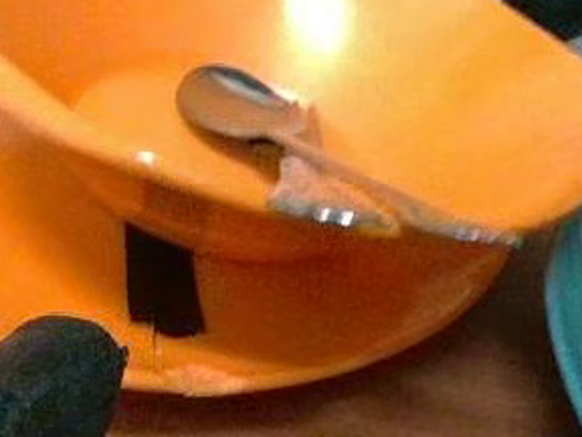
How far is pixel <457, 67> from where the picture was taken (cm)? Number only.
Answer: 25
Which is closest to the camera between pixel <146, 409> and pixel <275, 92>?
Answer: pixel <146, 409>
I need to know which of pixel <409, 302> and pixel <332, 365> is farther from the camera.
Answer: pixel <409, 302>
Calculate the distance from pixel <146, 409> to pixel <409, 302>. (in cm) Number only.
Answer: 7
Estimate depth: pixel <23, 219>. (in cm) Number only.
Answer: 19
